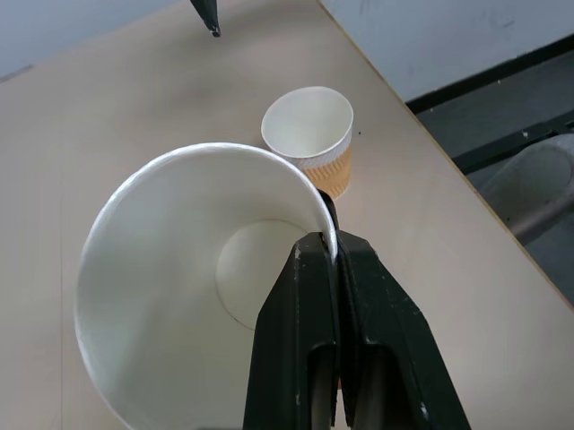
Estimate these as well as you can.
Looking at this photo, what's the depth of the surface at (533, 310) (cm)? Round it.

26

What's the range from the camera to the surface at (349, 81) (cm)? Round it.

40

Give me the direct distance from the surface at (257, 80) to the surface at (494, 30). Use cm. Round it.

92

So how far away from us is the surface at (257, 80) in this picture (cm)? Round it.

43

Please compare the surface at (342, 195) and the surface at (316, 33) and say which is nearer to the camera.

surface at (342, 195)

